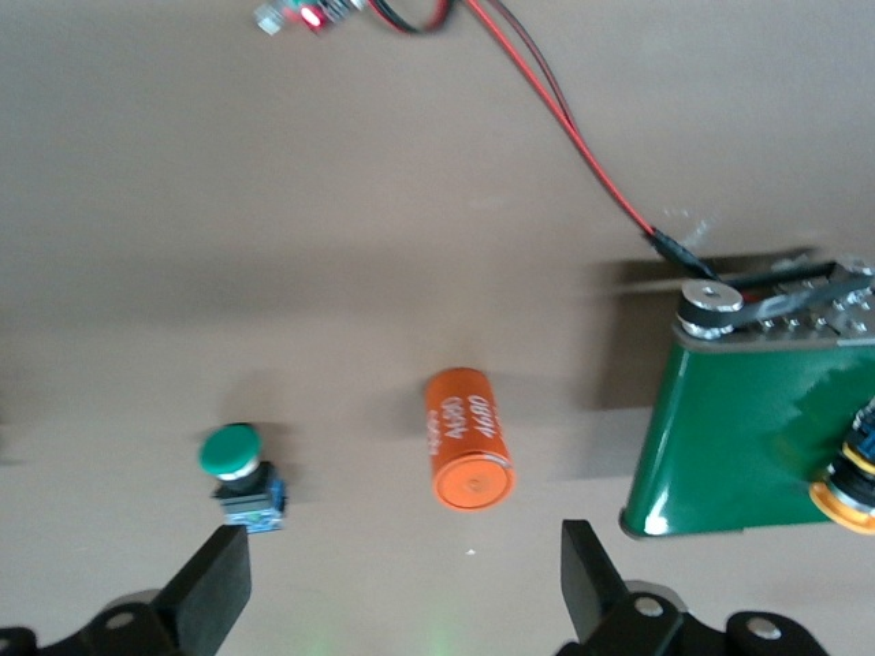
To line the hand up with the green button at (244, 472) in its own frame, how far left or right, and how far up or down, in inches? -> left by 4.5 inches, then down by 1.6 inches
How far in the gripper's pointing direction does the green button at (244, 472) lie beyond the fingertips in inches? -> about 6.6 inches
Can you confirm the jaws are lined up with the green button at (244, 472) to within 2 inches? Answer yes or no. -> no
